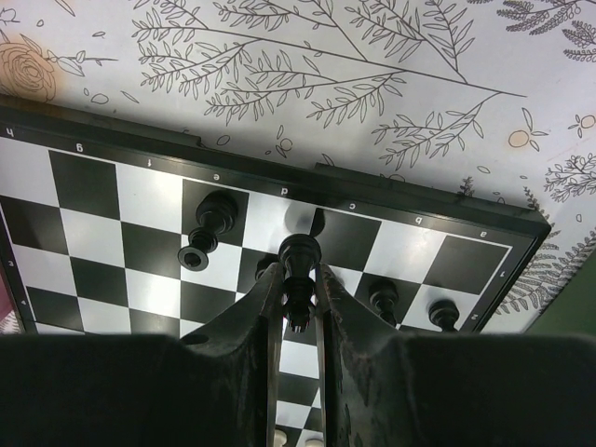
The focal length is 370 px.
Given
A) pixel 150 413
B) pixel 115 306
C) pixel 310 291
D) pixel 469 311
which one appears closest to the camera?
pixel 150 413

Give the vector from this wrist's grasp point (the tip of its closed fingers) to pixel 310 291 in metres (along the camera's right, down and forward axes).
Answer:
(0.005, 0.005, -0.008)

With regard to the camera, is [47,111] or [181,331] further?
[181,331]

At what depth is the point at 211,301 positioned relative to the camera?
208 millimetres

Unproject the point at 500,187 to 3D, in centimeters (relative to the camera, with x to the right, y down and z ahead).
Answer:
(9.6, -1.9, 17.4)

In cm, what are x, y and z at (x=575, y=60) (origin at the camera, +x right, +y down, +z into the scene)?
(10.9, -6.6, 14.3)

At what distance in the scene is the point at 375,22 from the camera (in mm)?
142

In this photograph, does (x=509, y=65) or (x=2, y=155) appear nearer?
(x=509, y=65)

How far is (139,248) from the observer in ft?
0.630

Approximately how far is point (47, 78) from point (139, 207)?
70 mm

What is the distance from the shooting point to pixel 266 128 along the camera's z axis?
0.553 ft

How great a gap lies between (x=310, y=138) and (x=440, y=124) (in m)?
0.058

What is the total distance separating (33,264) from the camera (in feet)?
0.675

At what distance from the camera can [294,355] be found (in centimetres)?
22.7

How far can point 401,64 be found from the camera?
14.9 cm

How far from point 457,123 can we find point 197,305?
0.166 m

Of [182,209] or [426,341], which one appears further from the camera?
[182,209]

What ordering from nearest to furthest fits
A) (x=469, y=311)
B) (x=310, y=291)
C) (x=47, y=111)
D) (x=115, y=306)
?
(x=310, y=291) → (x=47, y=111) → (x=469, y=311) → (x=115, y=306)

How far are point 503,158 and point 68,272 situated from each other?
9.32 inches

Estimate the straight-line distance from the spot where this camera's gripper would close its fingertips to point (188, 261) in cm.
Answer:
4.3

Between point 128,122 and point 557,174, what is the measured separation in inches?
7.92

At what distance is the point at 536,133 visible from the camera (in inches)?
6.26

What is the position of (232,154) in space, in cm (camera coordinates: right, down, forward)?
(-3.1, -3.3, 16.6)

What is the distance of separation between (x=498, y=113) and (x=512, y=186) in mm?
38

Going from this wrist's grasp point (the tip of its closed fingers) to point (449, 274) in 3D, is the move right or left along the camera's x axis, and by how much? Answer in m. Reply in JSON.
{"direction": "right", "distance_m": 0.077}

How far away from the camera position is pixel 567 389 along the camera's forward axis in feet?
0.101

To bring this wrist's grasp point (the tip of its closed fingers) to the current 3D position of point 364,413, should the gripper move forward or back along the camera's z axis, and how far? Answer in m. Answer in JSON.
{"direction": "back", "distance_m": 0.096}
